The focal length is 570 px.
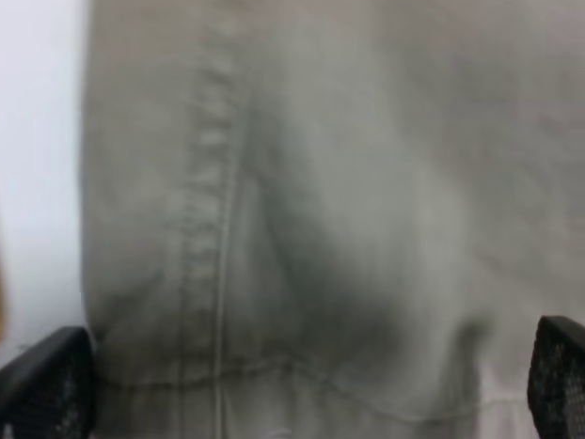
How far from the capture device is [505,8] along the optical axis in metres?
0.128

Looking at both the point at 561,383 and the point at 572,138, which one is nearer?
the point at 561,383

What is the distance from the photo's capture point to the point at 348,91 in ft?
0.422

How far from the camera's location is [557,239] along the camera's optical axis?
150 millimetres

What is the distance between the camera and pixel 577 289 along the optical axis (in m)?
0.154

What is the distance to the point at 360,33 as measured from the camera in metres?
0.127

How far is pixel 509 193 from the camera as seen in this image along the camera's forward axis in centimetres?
14.3

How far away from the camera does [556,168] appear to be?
0.144 meters

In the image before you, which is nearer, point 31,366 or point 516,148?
point 31,366

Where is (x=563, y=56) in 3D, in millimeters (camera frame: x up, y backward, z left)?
(38, -134, -63)

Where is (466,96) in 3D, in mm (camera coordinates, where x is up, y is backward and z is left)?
(29, -134, -40)

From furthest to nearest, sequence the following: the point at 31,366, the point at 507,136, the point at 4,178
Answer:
the point at 507,136, the point at 4,178, the point at 31,366

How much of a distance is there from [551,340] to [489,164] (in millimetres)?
48

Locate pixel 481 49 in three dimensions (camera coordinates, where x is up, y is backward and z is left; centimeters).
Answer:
(3.8, -13.0, -4.3)

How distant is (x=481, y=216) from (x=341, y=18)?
58 millimetres

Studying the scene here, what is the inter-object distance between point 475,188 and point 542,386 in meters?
0.049

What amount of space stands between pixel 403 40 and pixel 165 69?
0.173 ft

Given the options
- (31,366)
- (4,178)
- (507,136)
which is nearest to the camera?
(31,366)

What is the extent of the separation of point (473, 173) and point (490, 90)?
0.020m

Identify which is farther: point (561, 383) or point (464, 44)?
point (464, 44)

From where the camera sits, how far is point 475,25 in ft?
0.422

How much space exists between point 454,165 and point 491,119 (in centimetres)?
1.4

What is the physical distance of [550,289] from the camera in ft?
0.497
